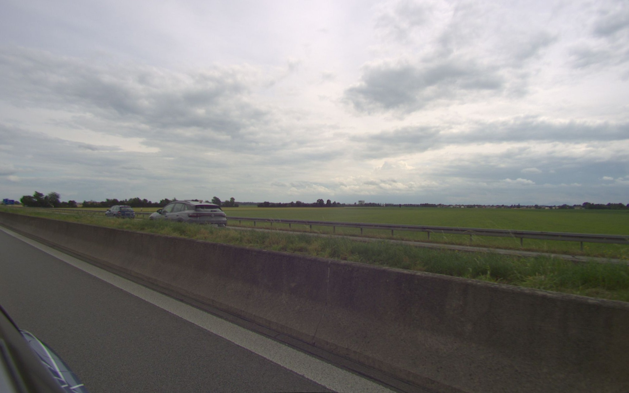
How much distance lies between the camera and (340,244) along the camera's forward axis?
13.8m

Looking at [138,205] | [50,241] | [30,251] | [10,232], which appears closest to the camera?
[30,251]

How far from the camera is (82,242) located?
31.0 feet

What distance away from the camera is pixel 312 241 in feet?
50.2

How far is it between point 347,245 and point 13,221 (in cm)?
2076

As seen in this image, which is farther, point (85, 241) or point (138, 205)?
point (138, 205)

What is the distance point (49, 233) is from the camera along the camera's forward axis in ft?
41.3

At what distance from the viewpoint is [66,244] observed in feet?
34.0

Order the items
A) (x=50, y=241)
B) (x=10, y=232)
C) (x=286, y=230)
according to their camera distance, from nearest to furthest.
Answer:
1. (x=286, y=230)
2. (x=50, y=241)
3. (x=10, y=232)

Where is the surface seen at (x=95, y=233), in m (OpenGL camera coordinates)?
(-5.76, -0.99, -8.80)

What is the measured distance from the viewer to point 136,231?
759 centimetres

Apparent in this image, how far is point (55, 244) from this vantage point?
11.0 m

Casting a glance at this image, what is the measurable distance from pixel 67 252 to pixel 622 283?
12212 mm

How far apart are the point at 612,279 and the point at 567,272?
14.6 inches

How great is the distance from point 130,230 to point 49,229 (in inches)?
292

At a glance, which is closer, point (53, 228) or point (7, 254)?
point (7, 254)

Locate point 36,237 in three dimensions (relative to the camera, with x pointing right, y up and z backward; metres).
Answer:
(-11.19, -1.68, -13.40)

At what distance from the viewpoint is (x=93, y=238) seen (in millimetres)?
8878

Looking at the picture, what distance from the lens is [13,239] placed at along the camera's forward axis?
44.6 feet

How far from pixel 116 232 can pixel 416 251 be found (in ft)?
30.6

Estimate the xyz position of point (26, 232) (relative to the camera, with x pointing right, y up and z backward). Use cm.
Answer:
(-1342, -168, -1547)

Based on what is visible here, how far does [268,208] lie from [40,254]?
22.3 feet

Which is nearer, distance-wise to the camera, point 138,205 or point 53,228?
point 53,228
